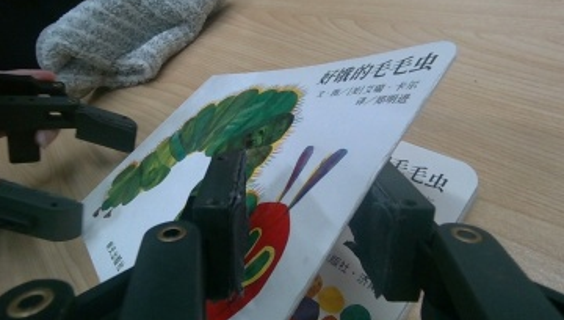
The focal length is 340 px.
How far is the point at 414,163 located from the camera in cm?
15.0

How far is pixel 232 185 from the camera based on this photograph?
82 mm

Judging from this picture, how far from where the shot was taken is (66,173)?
263mm

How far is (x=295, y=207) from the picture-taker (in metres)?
0.092

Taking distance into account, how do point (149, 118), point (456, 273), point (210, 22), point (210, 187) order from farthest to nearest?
point (210, 22) → point (149, 118) → point (210, 187) → point (456, 273)

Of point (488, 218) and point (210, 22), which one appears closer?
point (488, 218)

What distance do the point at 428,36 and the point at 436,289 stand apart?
18.4cm

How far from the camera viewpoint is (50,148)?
303mm

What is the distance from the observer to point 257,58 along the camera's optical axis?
0.874 ft

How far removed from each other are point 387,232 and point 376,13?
215mm

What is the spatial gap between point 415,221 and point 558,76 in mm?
142

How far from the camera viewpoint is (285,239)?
87 mm

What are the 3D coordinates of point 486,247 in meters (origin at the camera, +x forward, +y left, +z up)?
(0.066, -0.039, -0.016)

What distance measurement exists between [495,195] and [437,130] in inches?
1.60

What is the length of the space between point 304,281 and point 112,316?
0.127 feet

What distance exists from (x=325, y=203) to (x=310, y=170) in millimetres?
14

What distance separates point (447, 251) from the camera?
65 mm

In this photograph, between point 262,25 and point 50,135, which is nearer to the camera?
point 50,135

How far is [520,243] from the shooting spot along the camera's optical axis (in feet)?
0.404

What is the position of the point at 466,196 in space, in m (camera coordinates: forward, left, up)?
(0.134, -0.071, -0.014)

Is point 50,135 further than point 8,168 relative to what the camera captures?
No

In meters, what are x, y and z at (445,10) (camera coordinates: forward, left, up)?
(0.220, -0.104, 0.096)

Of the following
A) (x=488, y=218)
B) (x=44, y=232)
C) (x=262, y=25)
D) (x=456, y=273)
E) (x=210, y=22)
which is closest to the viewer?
(x=456, y=273)
